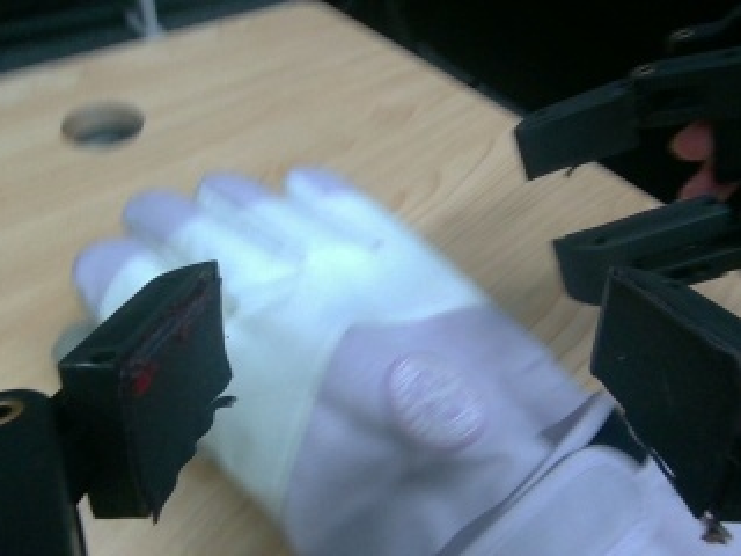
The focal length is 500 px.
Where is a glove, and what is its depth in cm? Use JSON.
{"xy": [408, 425], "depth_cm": 13.7}
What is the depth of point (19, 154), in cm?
29.8
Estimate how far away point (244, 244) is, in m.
0.175
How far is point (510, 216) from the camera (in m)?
0.316
